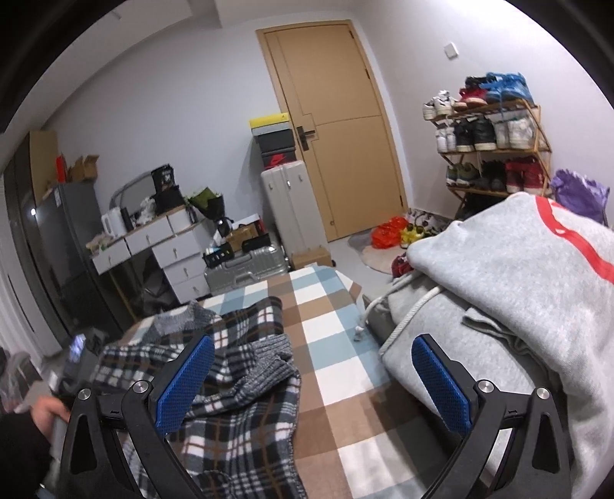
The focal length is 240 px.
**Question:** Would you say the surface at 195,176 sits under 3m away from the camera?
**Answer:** yes

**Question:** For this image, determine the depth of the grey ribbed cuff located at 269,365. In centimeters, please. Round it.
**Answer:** 28cm

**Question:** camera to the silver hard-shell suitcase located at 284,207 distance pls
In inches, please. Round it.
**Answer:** 55in

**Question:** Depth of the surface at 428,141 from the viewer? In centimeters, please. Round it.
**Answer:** 148cm

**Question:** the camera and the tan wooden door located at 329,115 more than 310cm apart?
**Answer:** no

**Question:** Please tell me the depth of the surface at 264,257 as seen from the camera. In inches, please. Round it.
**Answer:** 50in

